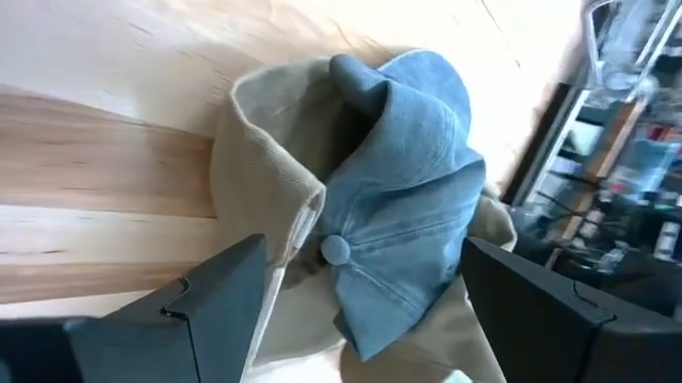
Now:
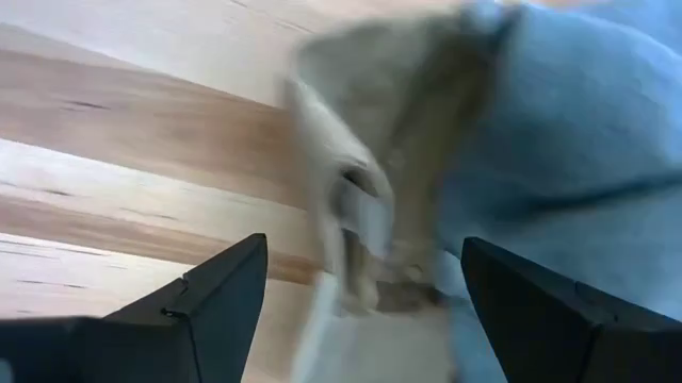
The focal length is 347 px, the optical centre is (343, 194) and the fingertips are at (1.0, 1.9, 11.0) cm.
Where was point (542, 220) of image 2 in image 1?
[389, 205]
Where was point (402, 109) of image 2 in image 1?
[291, 129]
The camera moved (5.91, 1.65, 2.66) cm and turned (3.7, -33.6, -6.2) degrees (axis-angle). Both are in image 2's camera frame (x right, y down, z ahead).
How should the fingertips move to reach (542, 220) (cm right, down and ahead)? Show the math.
Same point in image 1: (389, 205)
Lens distortion: small
Corrected for the turn = (389, 205) rotated by (-3.7, 33.6, 6.2) degrees = (643, 255)
Shift in x = 643 - 542 = 101 px
Pixels from centre = 643 - 343 = 300 px
Depth = (focal length × move right - pixels from centre × move ahead) / shift = (347 × 5.91 - 300 × 2.66) / 101 = (2050.77 - 798) / 101 = 1252.77 / 101 = 12.4 cm
Right of the camera = (x - centre x) × depth / focal length = (542 - 343) × 12.4 / 347 = 7.1 cm
Down from the camera = (y - centre y) × depth / focal length = (220 - 194) × 12.4 / 347 = 0.9 cm
Offset = (right, down, depth) - fingertips = (7.1, 0.9, 12.4) - (1.0, 1.9, 11.0) = (6.1, -1.0, 1.4) cm
Would closing now pinch that exact spot? no
